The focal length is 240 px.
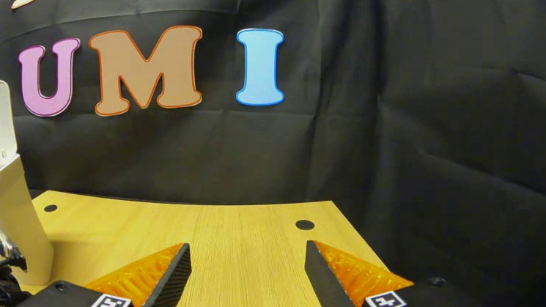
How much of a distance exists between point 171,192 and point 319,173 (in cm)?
53.0

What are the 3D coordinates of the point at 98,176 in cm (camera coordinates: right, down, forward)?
(-60.7, 8.7, 68.4)

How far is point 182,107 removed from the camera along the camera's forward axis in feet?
2.327

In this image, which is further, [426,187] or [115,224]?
[426,187]

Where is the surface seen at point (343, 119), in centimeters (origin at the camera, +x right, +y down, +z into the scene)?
(25.0, -13.5, 82.0)

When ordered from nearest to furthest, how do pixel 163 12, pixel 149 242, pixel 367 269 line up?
1. pixel 367 269
2. pixel 149 242
3. pixel 163 12

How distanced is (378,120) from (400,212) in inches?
15.62

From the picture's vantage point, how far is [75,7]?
1.611 feet

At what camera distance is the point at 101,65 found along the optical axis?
59.4 centimetres

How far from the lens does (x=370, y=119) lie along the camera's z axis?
2.775 feet

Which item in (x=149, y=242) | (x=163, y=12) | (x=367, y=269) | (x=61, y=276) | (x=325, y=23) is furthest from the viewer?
(x=325, y=23)

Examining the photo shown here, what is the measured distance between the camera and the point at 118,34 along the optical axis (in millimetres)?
583

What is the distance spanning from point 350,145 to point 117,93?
82.7 centimetres

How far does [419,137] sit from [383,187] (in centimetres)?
25.7

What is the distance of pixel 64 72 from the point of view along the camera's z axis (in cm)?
54.7

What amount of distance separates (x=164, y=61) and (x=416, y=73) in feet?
2.772

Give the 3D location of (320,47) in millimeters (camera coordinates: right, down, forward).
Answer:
(172, -405, 743)

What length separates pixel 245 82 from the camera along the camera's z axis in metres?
0.735

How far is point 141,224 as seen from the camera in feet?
1.840

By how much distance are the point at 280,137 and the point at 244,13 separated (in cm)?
49.5

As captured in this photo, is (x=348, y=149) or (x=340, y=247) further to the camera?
(x=348, y=149)

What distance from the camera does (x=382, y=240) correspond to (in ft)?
2.766

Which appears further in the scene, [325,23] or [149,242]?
[325,23]
